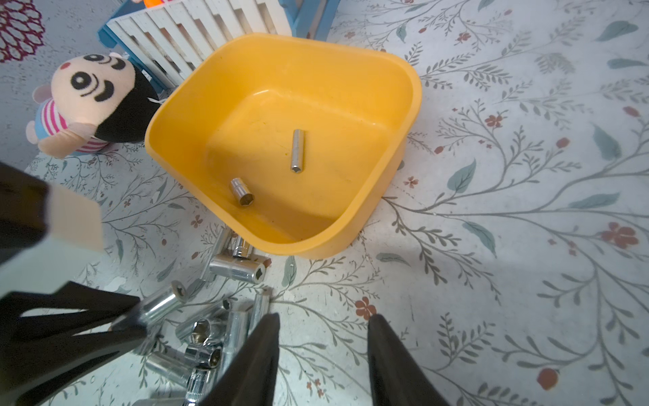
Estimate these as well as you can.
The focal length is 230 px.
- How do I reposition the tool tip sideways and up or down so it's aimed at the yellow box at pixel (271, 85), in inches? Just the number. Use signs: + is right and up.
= -2.6, +3.1
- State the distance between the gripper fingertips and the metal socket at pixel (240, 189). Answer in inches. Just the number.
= 6.5
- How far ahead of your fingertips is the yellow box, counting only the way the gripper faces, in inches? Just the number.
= 10.2
